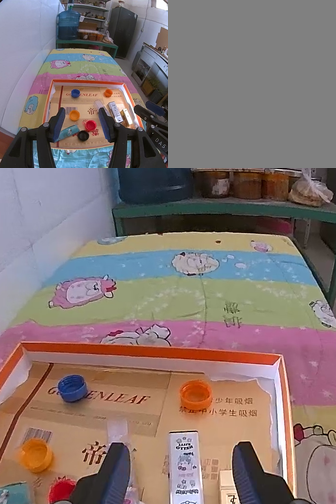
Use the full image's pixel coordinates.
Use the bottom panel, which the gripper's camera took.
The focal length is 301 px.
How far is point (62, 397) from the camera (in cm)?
29.2
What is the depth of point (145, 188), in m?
0.87
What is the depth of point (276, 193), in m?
0.87
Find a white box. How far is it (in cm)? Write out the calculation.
Pixel: (186, 476)
Endpoints: (168, 479), (201, 477)
Span in pixels = √((201 − 168)² + (479 − 477)²) = 33 px
Actual span ≈ 2.5 cm
Distance = focal length × actual span / span in pixels = 301 × 2.5 / 33 = 22.8 cm
